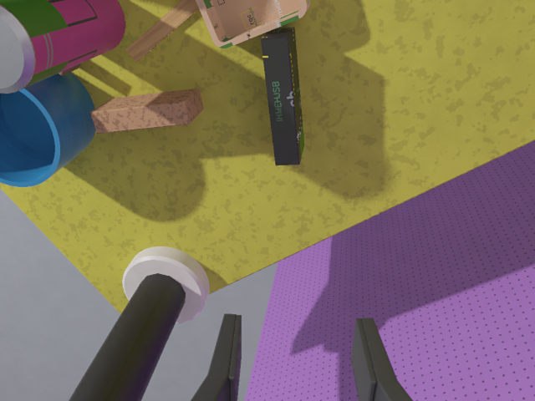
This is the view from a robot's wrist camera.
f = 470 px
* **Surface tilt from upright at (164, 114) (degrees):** 90
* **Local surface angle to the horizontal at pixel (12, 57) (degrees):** 0
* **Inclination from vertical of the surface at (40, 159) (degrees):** 2
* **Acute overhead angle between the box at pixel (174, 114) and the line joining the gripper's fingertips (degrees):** 10
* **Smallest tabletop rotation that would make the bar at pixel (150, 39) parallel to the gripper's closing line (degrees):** 38
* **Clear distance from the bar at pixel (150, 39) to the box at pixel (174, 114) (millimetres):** 28
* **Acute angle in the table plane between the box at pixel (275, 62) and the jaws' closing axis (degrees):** 82
